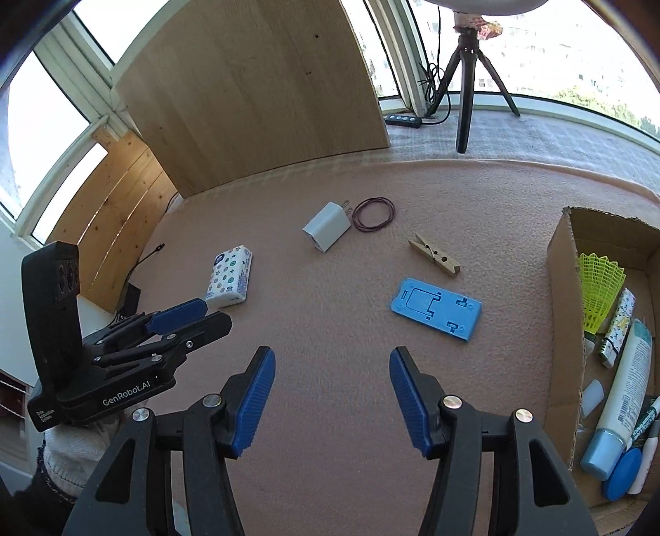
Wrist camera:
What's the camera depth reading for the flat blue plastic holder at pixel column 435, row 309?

20.8 centimeters.

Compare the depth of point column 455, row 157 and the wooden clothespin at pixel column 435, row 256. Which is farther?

Point column 455, row 157.

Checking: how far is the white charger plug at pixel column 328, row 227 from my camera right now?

27.4 centimeters.

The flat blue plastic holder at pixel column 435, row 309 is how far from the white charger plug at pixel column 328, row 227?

14.3 centimeters.

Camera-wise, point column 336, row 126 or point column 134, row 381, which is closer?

Point column 134, row 381.

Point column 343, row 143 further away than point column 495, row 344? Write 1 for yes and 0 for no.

1

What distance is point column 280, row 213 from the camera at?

36.6 centimeters.

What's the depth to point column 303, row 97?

31.6 centimeters.

